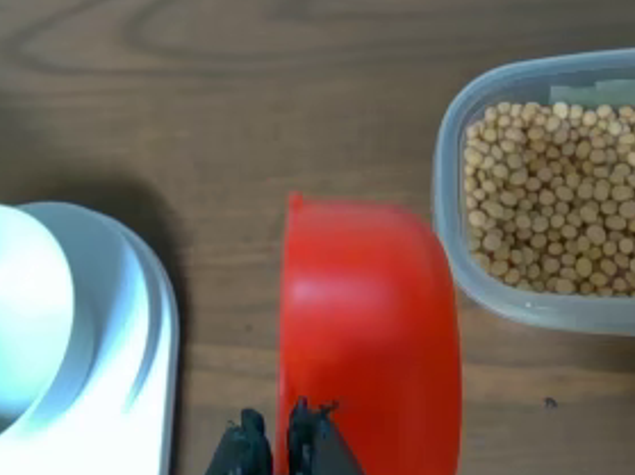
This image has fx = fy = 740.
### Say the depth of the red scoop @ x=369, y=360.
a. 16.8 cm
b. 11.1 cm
b.

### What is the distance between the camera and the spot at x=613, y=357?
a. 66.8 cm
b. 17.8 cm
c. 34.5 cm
c.

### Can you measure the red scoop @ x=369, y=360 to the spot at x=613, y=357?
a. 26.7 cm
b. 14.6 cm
a.

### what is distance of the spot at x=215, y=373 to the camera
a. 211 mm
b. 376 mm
b.

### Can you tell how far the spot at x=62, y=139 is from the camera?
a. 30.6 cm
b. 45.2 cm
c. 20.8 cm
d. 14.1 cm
b.

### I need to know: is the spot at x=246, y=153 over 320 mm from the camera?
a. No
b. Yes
b.

